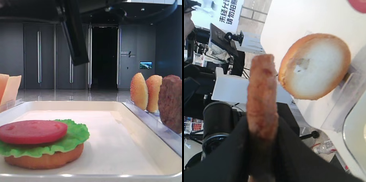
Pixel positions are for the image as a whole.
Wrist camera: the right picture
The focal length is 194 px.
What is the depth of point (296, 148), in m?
0.08
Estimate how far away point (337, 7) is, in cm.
32.1
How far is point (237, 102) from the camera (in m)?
0.95
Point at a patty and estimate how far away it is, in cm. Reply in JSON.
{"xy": [261, 103], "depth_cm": 9.6}
